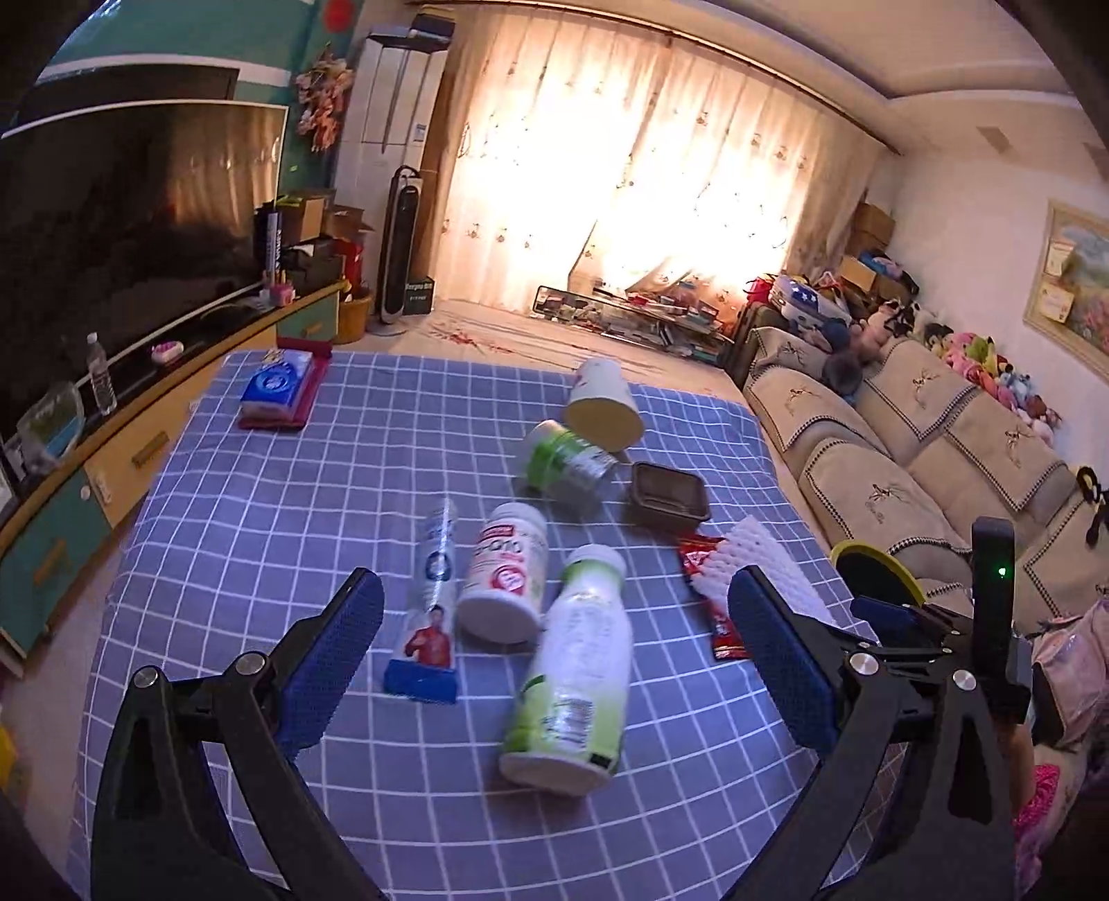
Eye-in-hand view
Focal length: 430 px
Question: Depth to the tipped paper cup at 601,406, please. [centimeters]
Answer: 39.2 cm.

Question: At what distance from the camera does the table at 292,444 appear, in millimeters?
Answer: It's roughly 323 mm from the lens.

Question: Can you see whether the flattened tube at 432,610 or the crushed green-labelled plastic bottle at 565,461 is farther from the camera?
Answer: The more distant is the crushed green-labelled plastic bottle.

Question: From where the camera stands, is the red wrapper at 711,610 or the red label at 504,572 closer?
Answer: The red label, I think.

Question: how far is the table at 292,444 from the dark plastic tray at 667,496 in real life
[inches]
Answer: Roughly 13.0 in.

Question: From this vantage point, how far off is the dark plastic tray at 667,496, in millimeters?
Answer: It's 354 mm away.

